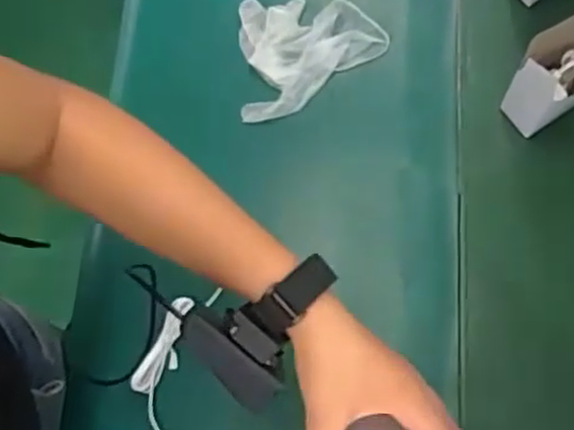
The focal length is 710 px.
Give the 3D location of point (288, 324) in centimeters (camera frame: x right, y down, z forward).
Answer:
(0.2, 6.4, 42.4)

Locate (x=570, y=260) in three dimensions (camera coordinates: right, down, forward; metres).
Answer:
(0.279, 0.045, 0.682)

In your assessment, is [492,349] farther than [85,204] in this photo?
Yes

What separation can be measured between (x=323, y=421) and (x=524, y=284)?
357 mm

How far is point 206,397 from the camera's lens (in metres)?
0.65

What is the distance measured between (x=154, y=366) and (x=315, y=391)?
26.2cm

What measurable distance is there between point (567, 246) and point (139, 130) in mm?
444

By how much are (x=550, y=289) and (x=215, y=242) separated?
0.40 metres

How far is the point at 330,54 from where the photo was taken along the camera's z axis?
71.5cm

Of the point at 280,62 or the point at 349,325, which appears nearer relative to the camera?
the point at 349,325

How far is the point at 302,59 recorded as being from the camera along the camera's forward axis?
2.363 ft

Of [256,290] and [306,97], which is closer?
[256,290]

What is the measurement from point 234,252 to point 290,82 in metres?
0.32

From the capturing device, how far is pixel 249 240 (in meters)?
0.44

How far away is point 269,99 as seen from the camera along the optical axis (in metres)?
0.72

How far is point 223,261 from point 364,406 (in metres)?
0.12

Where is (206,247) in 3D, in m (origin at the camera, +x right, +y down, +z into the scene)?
(-0.047, 0.019, 0.439)

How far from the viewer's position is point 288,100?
2.344 ft

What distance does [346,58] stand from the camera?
718mm

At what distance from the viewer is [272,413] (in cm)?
63.7

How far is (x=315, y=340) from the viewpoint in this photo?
1.391ft
